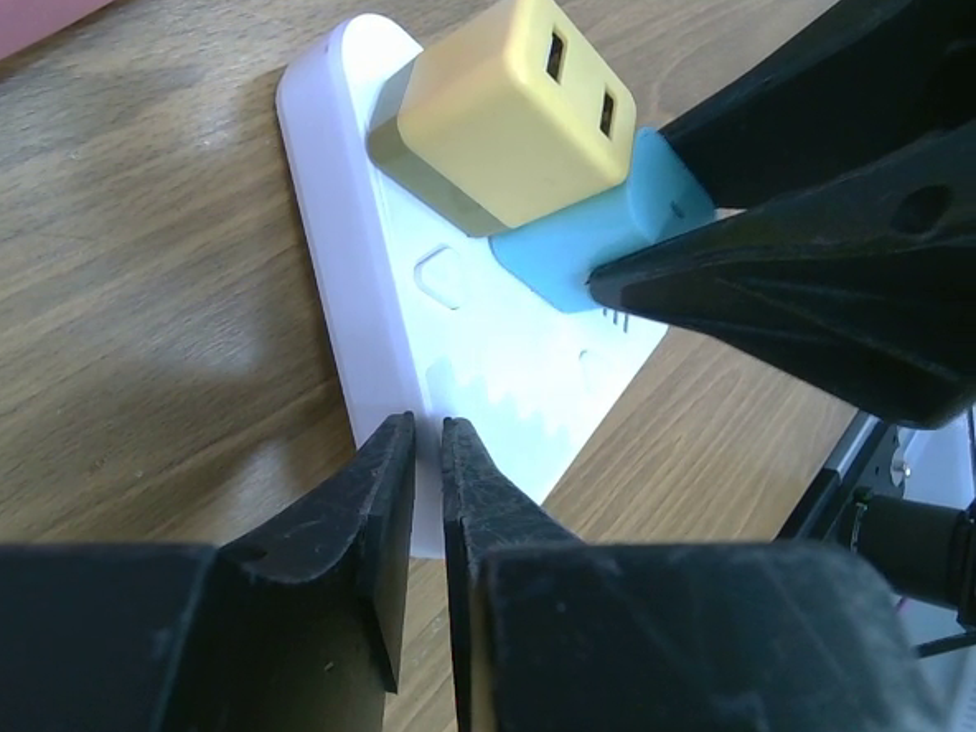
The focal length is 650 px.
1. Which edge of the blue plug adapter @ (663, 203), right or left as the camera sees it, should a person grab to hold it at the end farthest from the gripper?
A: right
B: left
A: right
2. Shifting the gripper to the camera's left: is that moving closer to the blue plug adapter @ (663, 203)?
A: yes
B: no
B: no
